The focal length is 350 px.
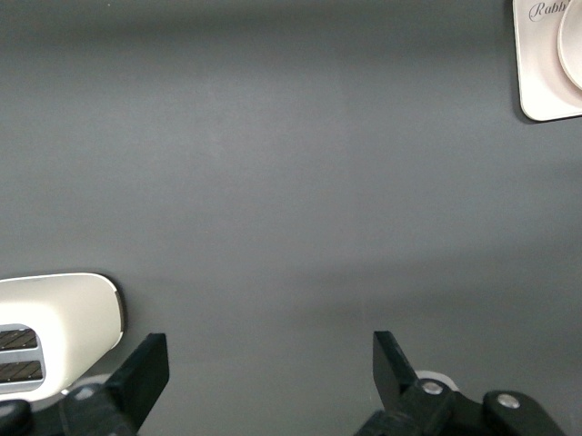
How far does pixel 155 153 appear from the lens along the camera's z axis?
56.6 centimetres

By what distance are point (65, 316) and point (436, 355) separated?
575 millimetres

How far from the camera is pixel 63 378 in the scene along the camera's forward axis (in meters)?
0.436

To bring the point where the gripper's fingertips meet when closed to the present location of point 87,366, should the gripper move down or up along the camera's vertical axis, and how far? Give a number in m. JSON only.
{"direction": "down", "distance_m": 0.141}

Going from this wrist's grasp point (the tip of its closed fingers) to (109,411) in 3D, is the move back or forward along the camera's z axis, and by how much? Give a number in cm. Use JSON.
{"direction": "back", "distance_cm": 6.9}

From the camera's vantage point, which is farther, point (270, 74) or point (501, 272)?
point (501, 272)

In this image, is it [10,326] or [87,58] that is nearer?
[10,326]

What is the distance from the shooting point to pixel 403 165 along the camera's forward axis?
1.893 feet

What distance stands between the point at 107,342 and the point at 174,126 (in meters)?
0.352

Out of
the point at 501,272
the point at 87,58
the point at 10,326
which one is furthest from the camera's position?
the point at 501,272

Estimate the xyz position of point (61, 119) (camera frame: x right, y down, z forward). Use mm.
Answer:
(-371, -164, 558)

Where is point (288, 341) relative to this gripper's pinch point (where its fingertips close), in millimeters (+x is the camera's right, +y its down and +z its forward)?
(2, 143, 437)

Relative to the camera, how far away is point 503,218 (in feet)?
1.934

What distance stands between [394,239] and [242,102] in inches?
13.16

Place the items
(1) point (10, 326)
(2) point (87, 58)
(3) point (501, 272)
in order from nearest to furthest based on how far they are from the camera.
(1) point (10, 326), (2) point (87, 58), (3) point (501, 272)

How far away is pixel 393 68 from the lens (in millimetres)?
562

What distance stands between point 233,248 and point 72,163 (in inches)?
11.53

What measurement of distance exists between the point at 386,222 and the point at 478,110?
0.776 ft

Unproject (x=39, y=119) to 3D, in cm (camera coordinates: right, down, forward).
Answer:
(-40.5, -16.4, 55.7)

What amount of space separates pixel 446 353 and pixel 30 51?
0.841 metres

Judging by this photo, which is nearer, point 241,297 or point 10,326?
point 10,326

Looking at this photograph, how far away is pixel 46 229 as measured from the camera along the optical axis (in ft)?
1.884

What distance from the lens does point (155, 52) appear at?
1.808 feet

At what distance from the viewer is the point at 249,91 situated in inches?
22.05

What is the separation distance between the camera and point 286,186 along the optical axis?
0.576 metres

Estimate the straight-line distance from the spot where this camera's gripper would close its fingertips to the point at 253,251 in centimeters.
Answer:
42.5

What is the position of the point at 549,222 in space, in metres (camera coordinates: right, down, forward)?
(0.434, 0.000, 0.592)
